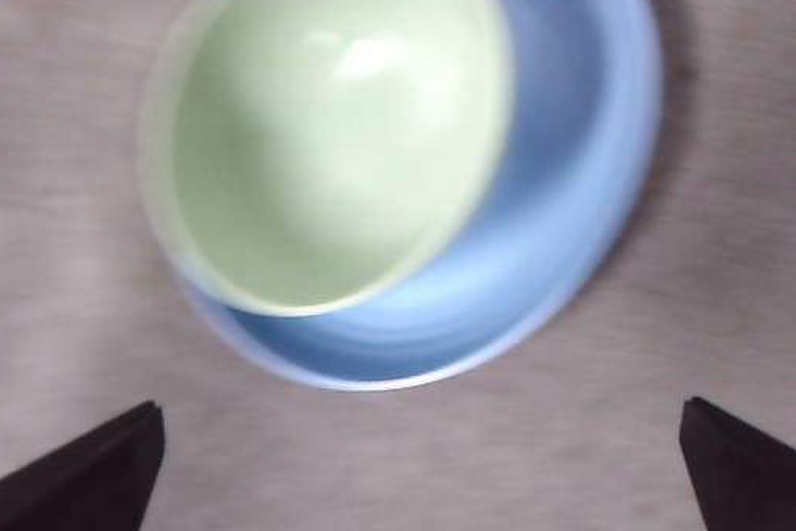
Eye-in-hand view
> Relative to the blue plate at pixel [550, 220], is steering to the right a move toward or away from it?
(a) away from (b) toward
(b)
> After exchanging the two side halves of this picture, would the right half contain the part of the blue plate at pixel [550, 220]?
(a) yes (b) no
(b)
